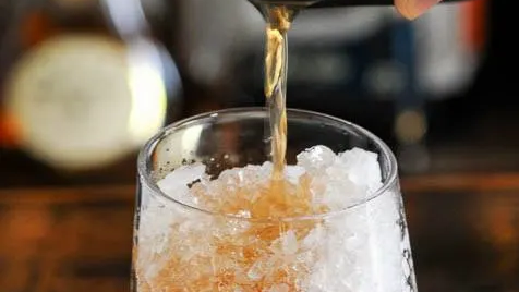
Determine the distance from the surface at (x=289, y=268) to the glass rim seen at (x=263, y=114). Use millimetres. 85 millimetres
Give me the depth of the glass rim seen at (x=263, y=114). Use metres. 0.579 metres
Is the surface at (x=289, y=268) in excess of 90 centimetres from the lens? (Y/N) N
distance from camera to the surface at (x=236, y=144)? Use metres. 0.581 metres
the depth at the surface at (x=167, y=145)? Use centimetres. 56.0 centimetres
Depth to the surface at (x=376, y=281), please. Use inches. 20.4 inches
